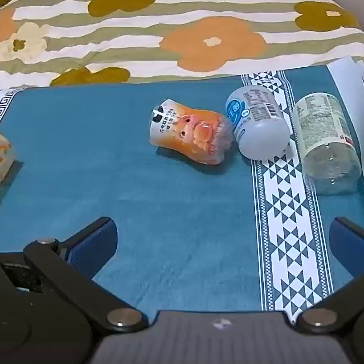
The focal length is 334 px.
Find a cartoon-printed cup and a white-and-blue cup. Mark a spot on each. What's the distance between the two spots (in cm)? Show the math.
Cartoon-printed cup: at (191, 131), depth ≈ 36.0 cm
White-and-blue cup: at (258, 122), depth ≈ 36.0 cm
Difference in the image plane ≈ 7.3 cm
Depth difference = 36.0 − 36.0 = 0.0 cm
Straight-line distance = √(difference in the image plane² + depth difference²) = √(7.3² + 0.0²) = 7.3 cm
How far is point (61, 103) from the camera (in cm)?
48.4
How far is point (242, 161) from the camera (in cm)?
39.8
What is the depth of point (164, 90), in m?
0.496
